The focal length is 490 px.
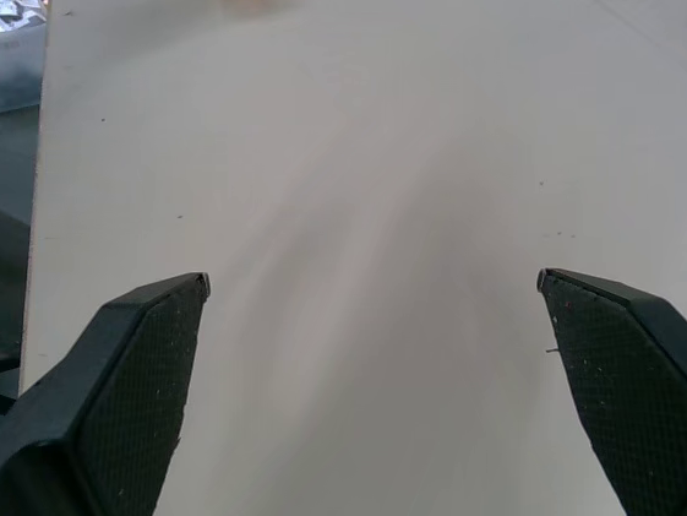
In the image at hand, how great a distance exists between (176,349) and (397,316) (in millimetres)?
111

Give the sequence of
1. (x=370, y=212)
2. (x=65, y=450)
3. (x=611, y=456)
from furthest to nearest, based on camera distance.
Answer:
1. (x=370, y=212)
2. (x=611, y=456)
3. (x=65, y=450)

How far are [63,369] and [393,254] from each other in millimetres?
153

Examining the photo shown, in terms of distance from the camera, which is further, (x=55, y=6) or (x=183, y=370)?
(x=55, y=6)

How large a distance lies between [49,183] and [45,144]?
32mm

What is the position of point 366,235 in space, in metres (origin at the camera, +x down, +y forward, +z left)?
(-0.010, 0.211, -0.010)

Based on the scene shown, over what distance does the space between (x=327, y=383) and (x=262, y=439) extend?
3.0 centimetres

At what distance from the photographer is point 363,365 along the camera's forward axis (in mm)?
171

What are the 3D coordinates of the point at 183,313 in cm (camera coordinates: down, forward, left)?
(1.0, 8.9, 2.9)

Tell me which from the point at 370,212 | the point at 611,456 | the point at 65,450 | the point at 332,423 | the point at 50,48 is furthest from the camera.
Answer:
the point at 50,48

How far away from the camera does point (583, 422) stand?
0.08 meters

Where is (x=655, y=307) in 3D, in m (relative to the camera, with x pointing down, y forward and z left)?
(0.008, 0.073, -0.048)

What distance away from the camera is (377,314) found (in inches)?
7.31

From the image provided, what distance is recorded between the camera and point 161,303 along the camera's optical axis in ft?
0.26

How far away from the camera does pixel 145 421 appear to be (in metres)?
0.07

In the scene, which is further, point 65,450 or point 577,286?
point 577,286

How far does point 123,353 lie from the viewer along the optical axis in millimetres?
66

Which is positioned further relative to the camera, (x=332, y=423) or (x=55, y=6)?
(x=55, y=6)

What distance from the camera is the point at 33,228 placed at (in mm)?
207

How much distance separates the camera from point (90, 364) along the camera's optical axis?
0.209 ft

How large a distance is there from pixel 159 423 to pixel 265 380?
0.09m

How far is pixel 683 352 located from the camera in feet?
0.21
